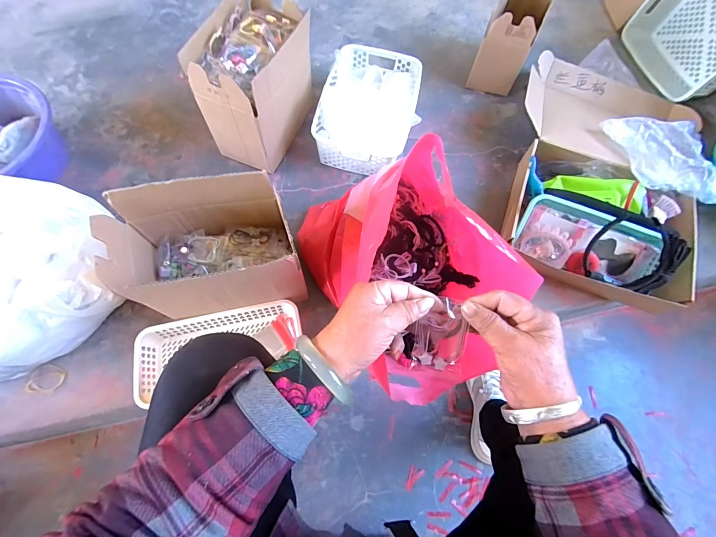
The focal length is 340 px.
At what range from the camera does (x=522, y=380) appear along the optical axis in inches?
10.83

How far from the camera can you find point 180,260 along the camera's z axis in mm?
563

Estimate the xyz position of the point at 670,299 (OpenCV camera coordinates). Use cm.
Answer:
(57.7, 5.8, 62.5)

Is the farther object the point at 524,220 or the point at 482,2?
the point at 482,2

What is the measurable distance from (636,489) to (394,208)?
45.8cm

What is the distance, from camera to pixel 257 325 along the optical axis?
2.030 ft

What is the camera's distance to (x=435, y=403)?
76.1 centimetres

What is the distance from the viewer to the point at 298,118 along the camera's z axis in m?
0.783

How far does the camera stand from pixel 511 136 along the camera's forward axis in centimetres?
81.7

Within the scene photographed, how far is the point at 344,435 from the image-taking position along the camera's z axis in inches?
28.76

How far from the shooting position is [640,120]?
2.396ft

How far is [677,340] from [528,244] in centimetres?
59.0

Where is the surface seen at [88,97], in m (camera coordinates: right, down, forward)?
(-0.639, -0.406, 0.801)

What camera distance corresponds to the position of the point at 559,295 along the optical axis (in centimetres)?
66.4

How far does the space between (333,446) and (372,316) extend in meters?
0.553

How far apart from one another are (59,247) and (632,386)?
3.999 ft

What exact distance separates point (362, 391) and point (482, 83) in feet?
2.658

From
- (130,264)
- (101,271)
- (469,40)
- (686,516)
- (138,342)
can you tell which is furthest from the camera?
(469,40)

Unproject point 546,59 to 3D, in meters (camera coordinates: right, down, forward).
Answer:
(0.477, -0.531, 0.859)

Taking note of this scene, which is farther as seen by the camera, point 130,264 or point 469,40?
point 469,40

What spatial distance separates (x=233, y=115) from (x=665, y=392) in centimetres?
112.7

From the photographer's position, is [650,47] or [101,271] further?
[650,47]

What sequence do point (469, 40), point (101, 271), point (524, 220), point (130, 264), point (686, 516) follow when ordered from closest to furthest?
point (101, 271) < point (130, 264) < point (524, 220) < point (686, 516) < point (469, 40)
